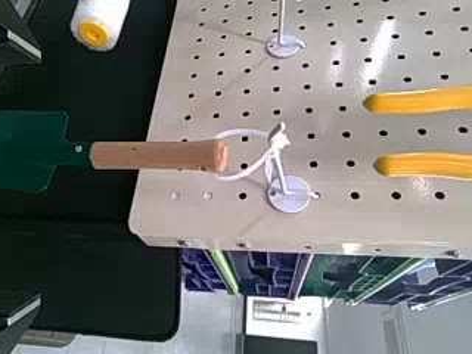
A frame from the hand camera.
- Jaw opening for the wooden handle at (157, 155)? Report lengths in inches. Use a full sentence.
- Edge to edge, the wooden handle at (157, 155) spans 0.6 in.
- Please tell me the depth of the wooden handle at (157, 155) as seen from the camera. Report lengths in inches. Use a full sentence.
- The range from the camera to the wooden handle at (157, 155) is 7.6 in.
